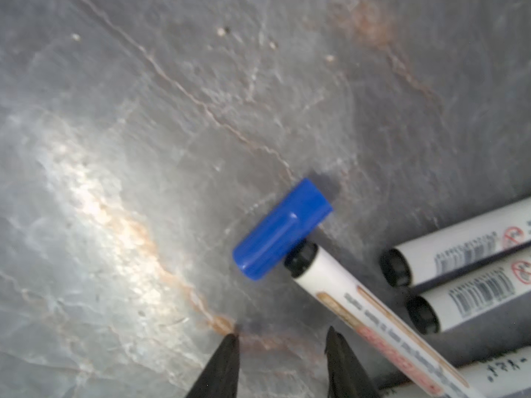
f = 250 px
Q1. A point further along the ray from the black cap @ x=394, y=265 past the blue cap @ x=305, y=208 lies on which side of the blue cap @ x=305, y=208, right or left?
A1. left

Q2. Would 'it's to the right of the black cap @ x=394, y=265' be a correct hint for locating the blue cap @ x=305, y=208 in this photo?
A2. no

